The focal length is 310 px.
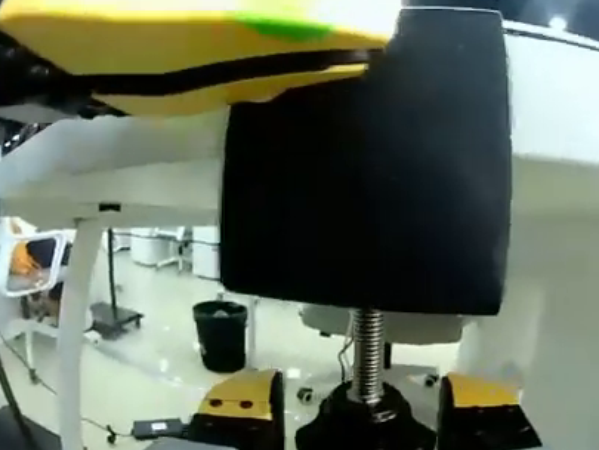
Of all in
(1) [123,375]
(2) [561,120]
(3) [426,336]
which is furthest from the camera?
(1) [123,375]

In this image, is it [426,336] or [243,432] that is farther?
[426,336]

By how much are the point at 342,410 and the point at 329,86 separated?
0.080 metres

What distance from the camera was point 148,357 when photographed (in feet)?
4.458

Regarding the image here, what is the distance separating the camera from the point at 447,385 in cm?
8.1

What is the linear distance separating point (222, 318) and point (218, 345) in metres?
0.130

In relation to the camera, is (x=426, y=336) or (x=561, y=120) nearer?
(x=561, y=120)

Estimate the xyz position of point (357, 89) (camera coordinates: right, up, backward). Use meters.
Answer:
(0.009, 0.022, -0.047)

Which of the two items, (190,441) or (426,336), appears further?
(426,336)

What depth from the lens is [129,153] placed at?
0.250 feet

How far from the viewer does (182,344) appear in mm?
1583

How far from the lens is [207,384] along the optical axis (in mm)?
1189

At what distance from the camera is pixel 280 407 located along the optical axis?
8.7 cm

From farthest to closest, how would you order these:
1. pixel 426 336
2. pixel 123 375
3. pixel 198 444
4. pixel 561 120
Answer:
pixel 123 375 → pixel 426 336 → pixel 198 444 → pixel 561 120

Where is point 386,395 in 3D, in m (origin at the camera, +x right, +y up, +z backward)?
(0.023, -0.049, -0.077)

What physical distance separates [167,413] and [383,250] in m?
1.235

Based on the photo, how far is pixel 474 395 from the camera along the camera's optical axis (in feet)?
0.235

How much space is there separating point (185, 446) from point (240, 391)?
31 mm

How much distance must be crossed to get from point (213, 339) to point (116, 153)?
1.397 m

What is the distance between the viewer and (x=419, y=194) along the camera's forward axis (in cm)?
4.4

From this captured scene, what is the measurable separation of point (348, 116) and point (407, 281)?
0.028 meters

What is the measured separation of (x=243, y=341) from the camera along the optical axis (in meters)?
1.403

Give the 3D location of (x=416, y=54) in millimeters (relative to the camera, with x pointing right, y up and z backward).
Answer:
(18, 28, -43)
